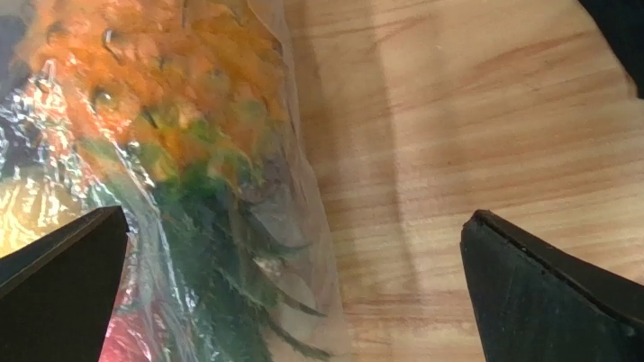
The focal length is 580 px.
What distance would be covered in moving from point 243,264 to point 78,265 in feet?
0.356

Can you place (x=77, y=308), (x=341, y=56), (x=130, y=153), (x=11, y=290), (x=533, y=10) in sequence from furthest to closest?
(x=341, y=56), (x=533, y=10), (x=130, y=153), (x=77, y=308), (x=11, y=290)

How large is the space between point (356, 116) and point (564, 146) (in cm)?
8.5

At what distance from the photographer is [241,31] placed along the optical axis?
0.743 ft

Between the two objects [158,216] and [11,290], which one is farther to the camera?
[158,216]

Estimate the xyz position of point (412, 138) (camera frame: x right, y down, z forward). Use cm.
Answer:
(3.8, -1.8, 24.9)

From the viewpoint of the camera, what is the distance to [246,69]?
22.5 cm

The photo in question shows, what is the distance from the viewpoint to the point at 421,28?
0.794 ft

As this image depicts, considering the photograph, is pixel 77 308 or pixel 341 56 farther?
pixel 341 56

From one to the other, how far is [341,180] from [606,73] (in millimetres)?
114

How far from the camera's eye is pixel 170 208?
0.680 ft

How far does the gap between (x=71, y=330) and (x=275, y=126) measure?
0.133 metres

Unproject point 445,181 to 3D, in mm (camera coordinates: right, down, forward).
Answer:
(51, 0, 246)

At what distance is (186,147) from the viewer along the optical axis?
0.684 ft

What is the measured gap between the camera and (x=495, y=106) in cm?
23.4

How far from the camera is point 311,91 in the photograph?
0.866 ft

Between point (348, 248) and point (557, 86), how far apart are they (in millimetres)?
111

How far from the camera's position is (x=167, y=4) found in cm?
20.8

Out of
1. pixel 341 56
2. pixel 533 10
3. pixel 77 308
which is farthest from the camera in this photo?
pixel 341 56

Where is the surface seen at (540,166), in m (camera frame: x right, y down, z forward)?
(0.085, -0.006, 0.231)

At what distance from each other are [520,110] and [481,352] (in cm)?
10.2

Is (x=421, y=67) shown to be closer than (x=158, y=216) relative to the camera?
No

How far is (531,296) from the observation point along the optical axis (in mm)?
108
